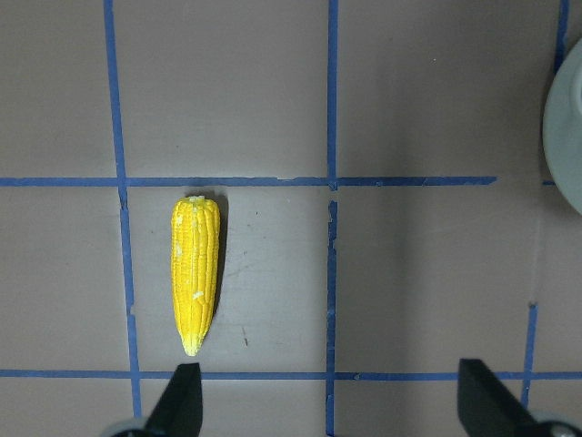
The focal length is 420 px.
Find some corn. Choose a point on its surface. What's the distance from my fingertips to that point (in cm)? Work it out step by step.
Where the fingertips would meet: pixel (326, 371), depth ≈ 16.0 cm
Corn: pixel (196, 214), depth ≈ 43.7 cm
Ahead = object depth - fingertip depth = 43.7 - 16.0 = 27.7 cm
Right of the fingertips ≈ -11.2 cm
Down from the fingertips ≈ -6.3 cm
Straight-line distance = √(ahead² + right² + down²) = √(27.7² + (-11.2)² + (-6.3)²) = 30.5 cm
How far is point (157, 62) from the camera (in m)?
0.453
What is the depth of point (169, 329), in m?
0.507
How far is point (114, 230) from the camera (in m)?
0.487
